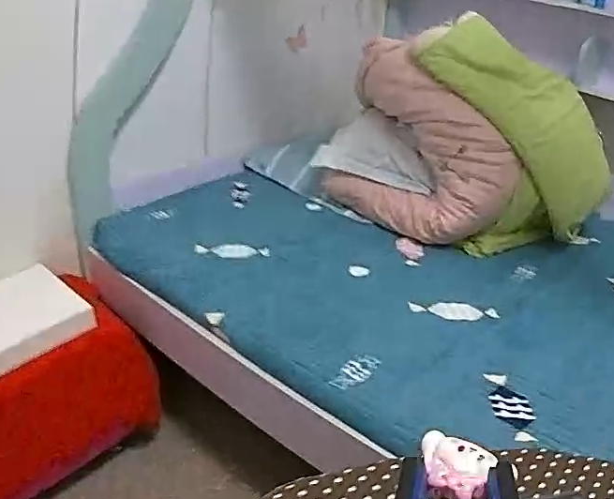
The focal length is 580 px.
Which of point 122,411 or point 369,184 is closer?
point 122,411

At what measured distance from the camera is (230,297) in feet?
3.668

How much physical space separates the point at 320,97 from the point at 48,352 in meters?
1.171

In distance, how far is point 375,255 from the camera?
1.293m

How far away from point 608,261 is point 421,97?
2.062 feet

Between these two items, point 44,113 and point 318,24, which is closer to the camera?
point 44,113

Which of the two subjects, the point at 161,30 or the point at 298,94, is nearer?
the point at 161,30

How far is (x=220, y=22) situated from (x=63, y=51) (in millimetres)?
454

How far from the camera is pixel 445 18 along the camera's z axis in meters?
1.782

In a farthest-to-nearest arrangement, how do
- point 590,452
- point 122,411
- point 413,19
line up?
point 413,19
point 122,411
point 590,452

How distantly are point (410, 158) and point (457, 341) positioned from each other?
55.3 cm

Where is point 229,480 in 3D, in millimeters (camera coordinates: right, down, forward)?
(-194, 507, 1223)

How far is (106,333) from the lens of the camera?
3.792 ft

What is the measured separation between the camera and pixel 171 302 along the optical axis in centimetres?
114.9

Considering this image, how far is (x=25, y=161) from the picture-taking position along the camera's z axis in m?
1.236

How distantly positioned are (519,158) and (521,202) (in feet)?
0.349

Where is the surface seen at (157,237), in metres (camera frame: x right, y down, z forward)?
(-0.354, -0.035, 1.333)

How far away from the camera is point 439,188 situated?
1308 mm

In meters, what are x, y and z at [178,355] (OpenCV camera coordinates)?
(-0.272, 0.208, 1.167)

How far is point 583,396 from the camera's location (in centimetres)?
84.8

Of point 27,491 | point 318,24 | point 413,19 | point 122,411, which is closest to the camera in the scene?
point 27,491

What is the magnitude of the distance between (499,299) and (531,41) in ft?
3.013

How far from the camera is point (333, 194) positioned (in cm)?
151.5
